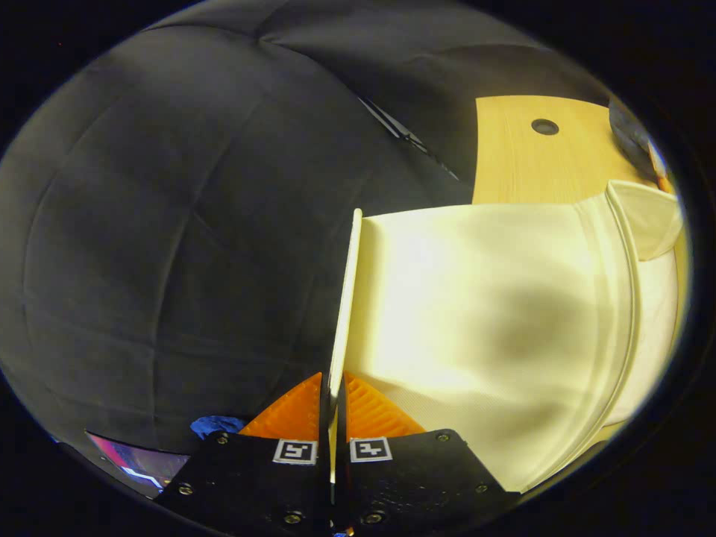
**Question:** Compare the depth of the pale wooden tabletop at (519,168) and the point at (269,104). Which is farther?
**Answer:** The point at (269,104).

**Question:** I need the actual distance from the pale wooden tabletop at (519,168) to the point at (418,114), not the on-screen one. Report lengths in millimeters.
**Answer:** Around 454 mm.

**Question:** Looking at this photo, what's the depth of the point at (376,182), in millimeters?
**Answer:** Around 635 mm.

